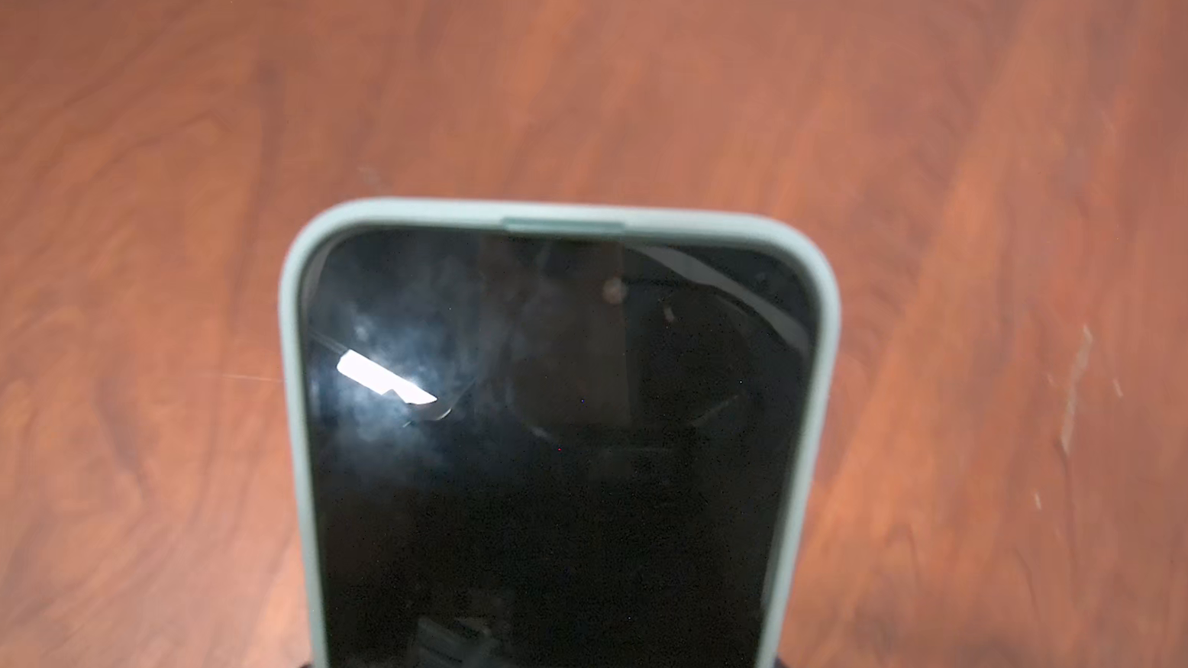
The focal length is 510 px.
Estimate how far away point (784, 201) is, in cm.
20.2
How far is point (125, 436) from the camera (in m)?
0.162
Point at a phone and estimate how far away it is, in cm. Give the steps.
Location: (483, 305)
Opposite edges: (299, 513), (802, 513)
Size in the image = 802 - 299 = 503 px
True size ≈ 7.4 cm
Depth = focal length × true size / size in the image = 510 × 7.4 / 503 = 7.5 cm
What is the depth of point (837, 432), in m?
0.209
